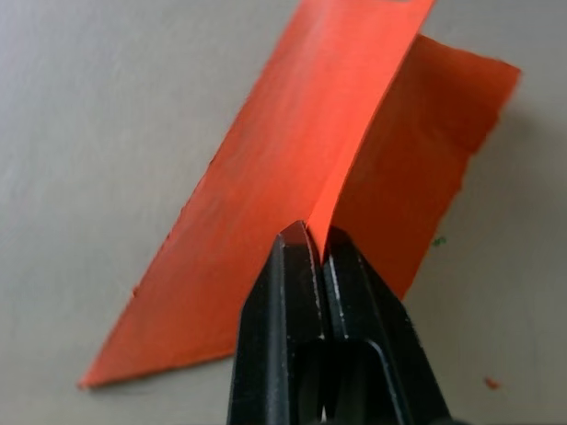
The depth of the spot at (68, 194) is 153 mm.
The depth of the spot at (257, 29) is 153 mm.
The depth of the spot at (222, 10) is 160 mm.
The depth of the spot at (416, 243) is 107 mm.
